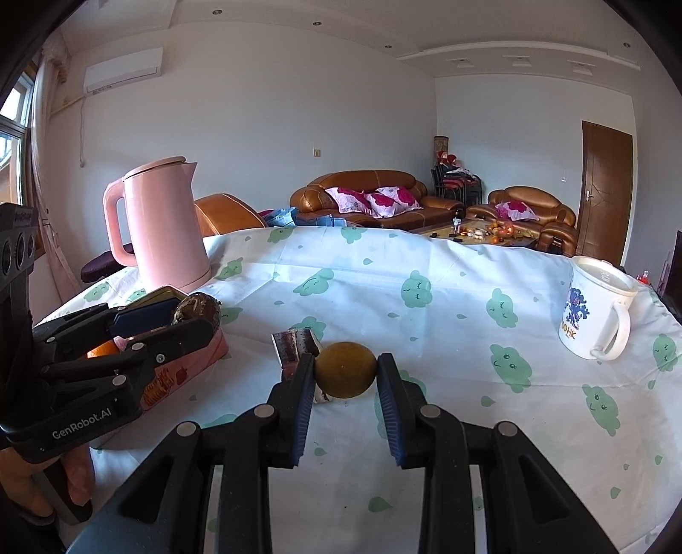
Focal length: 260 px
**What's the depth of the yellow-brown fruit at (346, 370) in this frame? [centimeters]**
10.7 cm

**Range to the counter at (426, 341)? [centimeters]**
26.1 cm

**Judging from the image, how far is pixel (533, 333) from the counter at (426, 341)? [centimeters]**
14.2 cm

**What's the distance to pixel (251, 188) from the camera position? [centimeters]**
237.8 cm

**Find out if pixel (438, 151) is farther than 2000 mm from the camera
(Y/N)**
Y

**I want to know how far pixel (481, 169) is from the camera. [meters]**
3.469 m

